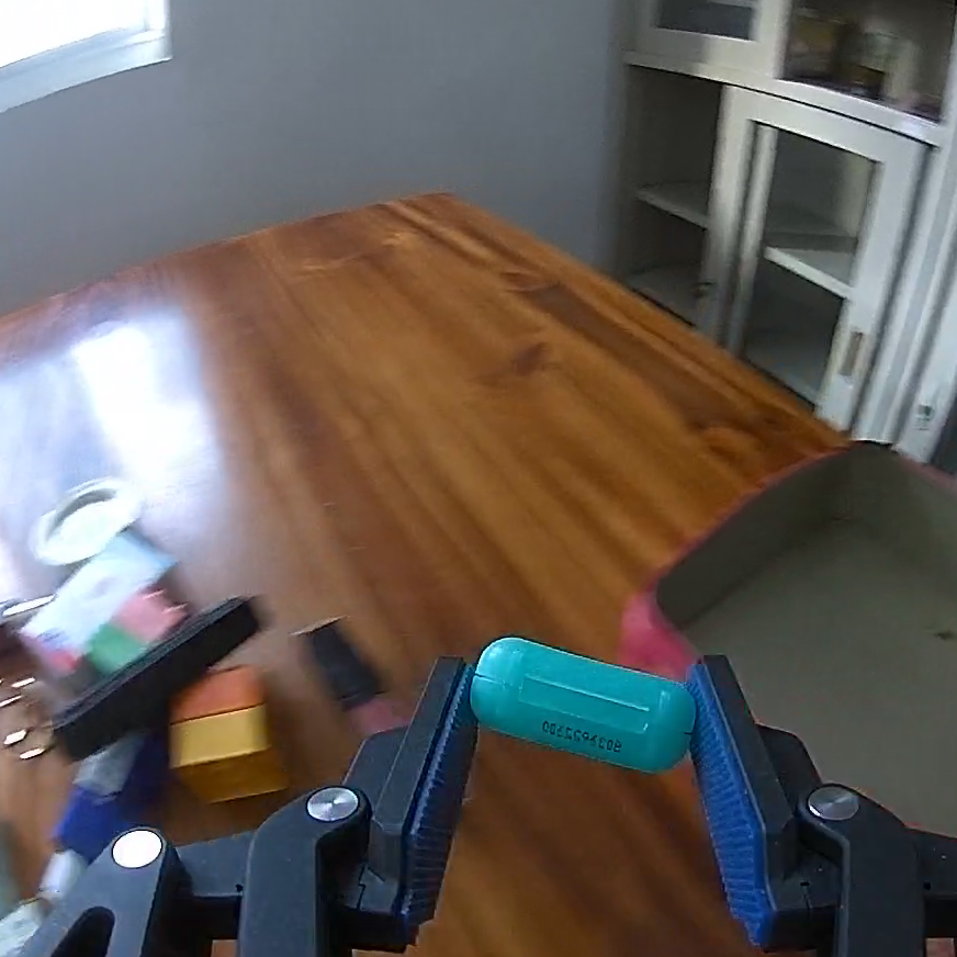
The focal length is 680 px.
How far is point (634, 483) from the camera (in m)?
0.373
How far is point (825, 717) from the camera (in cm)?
26.2
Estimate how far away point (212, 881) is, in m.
0.064
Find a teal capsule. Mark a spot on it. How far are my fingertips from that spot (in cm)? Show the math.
Where the fingertips would meet: at (573, 677), depth ≈ 13.1 cm
Teal capsule: at (582, 719), depth ≈ 10.6 cm
Ahead = object depth - fingertip depth = 10.6 - 13.1 = -2.5 cm
Right of the fingertips ≈ 0.2 cm
Down from the fingertips ≈ 0.1 cm
Straight-line distance = sqrt(ahead^2 + right^2 + down^2) = sqrt((-2.5)^2 + 0.2^2 + 0.1^2) = 2.5 cm
